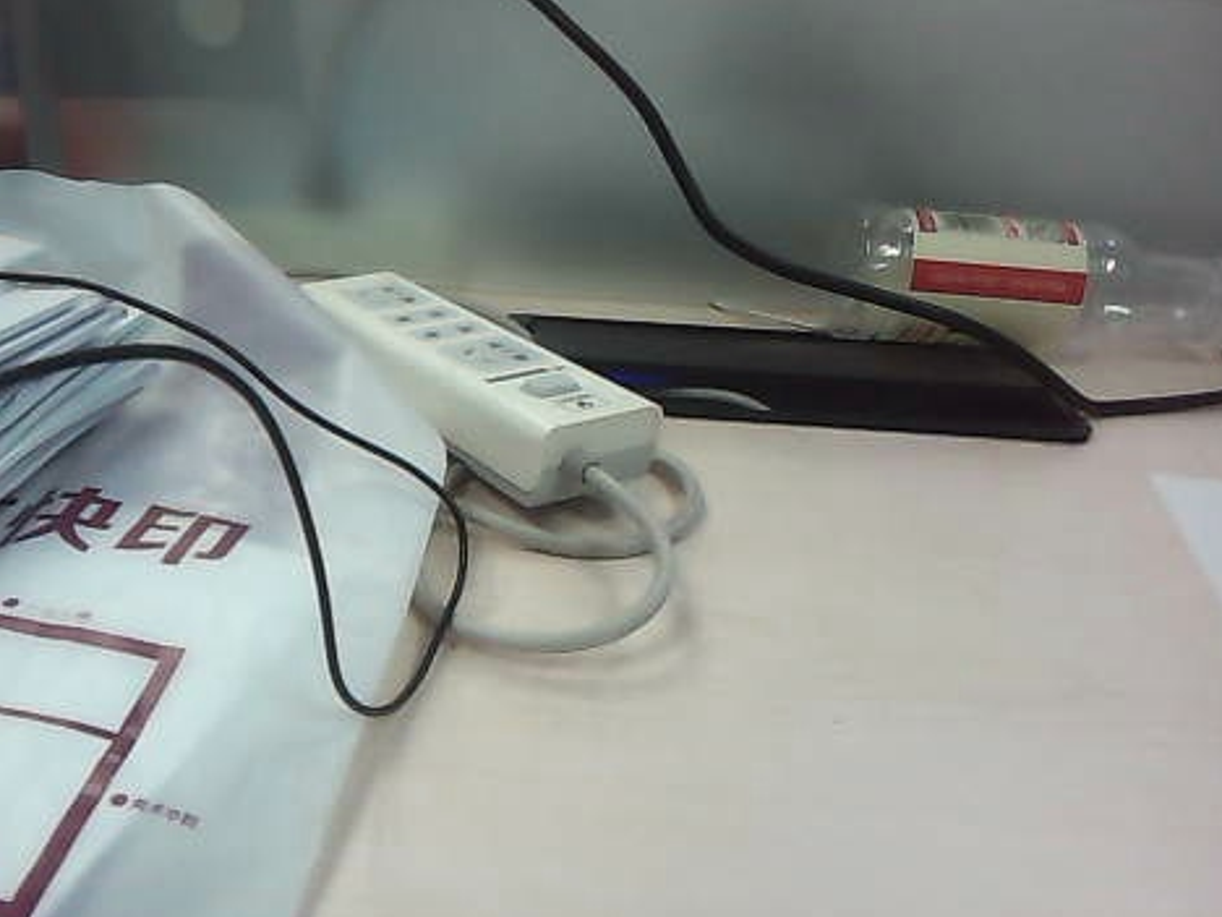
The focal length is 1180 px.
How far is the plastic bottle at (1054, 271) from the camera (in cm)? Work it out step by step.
Actual size ≈ 5.7 cm
Opposite edges: (1045, 346), (1060, 224)
Size in the image = sqrt((1060 - 1045)^2 + (346 - 224)^2) = 123 px
Depth = focal length * actual size / size in the image = 1180 * 5.7 / 123 = 54.7 cm
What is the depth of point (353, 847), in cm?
30.2
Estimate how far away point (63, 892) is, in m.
0.256
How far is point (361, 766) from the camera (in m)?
0.327
